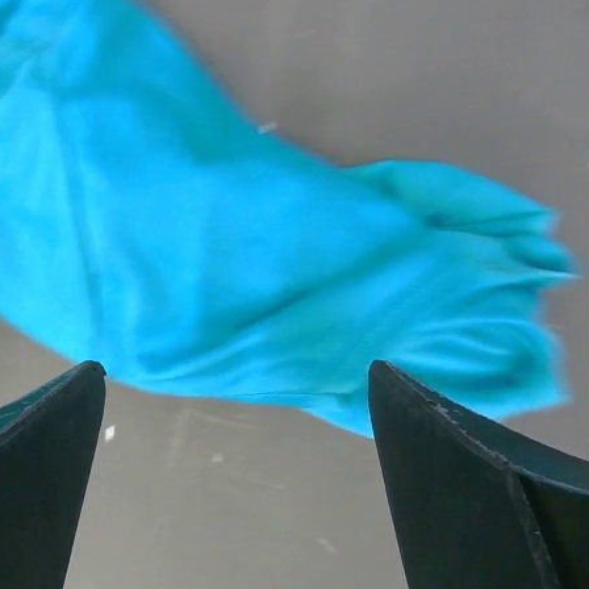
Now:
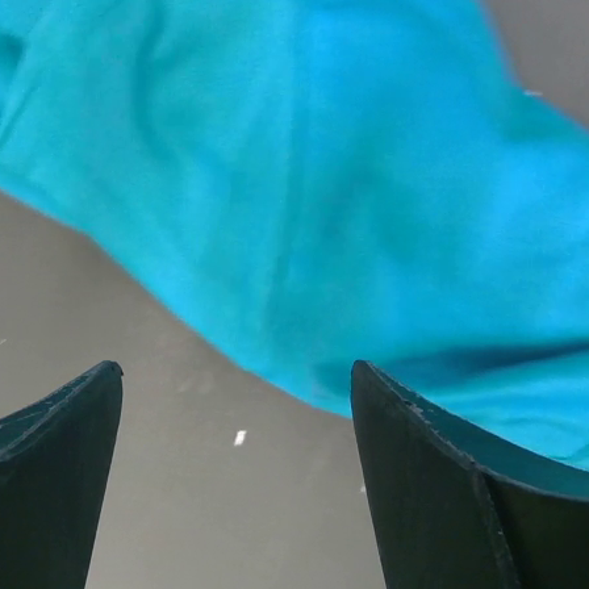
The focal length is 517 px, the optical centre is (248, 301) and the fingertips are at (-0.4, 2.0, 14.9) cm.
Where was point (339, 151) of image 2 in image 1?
[104, 193]
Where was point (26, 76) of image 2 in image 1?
out of view
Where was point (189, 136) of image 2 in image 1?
[6, 202]
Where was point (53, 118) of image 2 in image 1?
out of view
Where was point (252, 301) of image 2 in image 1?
[82, 316]
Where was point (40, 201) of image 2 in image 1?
out of view
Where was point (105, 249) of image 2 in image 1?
out of view
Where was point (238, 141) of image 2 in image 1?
[38, 199]
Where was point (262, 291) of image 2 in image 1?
[86, 306]
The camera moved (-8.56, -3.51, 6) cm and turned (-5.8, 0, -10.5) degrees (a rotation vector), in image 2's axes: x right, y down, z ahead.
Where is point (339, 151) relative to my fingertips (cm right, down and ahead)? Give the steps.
Match in image 1: (104, 193)
Lens distortion: small
Without the rotation = (104, 193) rotated by (5.8, 0, 10.5) degrees = (127, 112)
Disparity in x = 127 - 339 = -212 px
Pixels from centre = 127 - 248 = -121 px
Depth = (focal length * move right - pixels from centre * move ahead) / disparity = (517 * (-8.56) - (-121) * 6) / (-212) = (-4425.52 - (-726)) / (-212) = -3699.52 / (-212) = 17.5 cm
Right of the camera = (x - centre x) * depth / focal length = (339 - 248) * 17.5 / 517 = 3.1 cm
Down from the camera = (y - centre y) * depth / focal length = (151 - 301) * 17.5 / 517 = -5.1 cm
From the fingertips = (right, down, depth) - fingertips = (3.1, -5.1, 17.5) - (-0.4, 2.0, 14.9) = (3.5, -7.1, 2.6) cm
Between the fingers? no
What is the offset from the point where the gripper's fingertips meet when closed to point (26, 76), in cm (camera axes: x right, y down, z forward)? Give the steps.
Match in image 1: out of view, so can't triangulate
Depth by eye ~ 18.8 cm
Right of the camera ~ -8.2 cm
Down from the camera ~ -8.3 cm
From the fingertips = (right, down, depth) - fingertips = (-8.2, -8.3, 18.8) - (-0.4, 2.0, 14.9) = (-7.8, -10.3, 3.9) cm
Between the fingers? no
